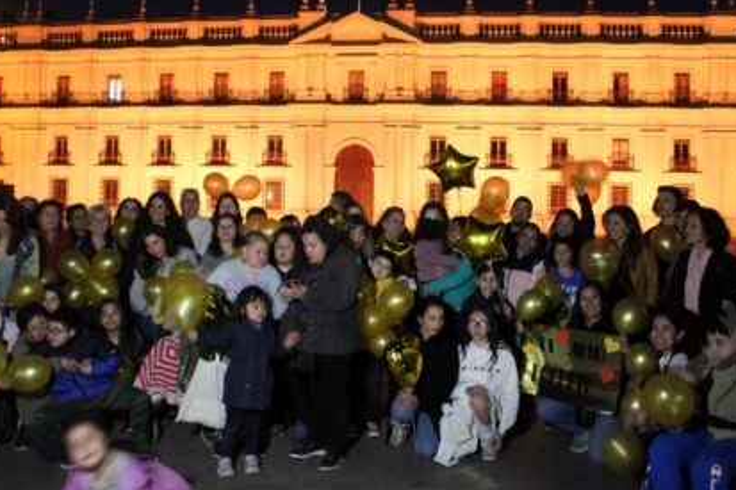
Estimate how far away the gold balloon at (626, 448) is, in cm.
541.4
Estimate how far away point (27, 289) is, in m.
7.277
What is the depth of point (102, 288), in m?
7.820
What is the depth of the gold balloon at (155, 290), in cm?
759.6
